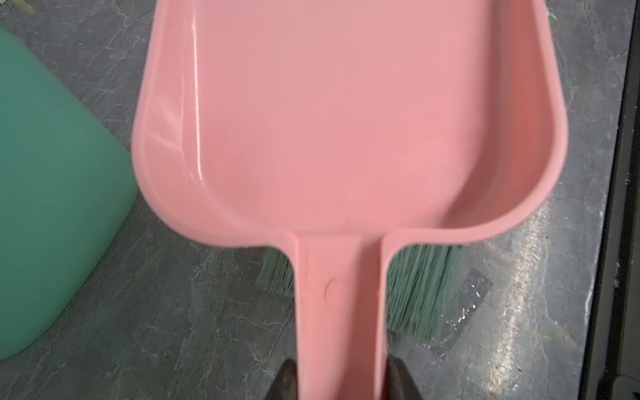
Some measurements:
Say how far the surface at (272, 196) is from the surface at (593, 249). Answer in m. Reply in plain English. The surface at (593, 249) lies at a distance from the surface at (272, 196) of about 0.270 metres.
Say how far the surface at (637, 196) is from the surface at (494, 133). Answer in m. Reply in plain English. The surface at (494, 133) lies at a distance from the surface at (637, 196) of about 0.247 metres.
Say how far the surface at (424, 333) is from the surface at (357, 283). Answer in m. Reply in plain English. The surface at (357, 283) lies at a distance from the surface at (424, 333) of about 0.176 metres.
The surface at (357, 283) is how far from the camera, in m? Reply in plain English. The camera is separated from the surface at (357, 283) by 0.093 metres.
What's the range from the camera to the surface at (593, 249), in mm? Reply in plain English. Looking through the camera, the surface at (593, 249) is about 247 millimetres away.
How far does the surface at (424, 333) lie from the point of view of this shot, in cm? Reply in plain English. Relative to the camera, the surface at (424, 333) sits at a depth of 23.9 centimetres.
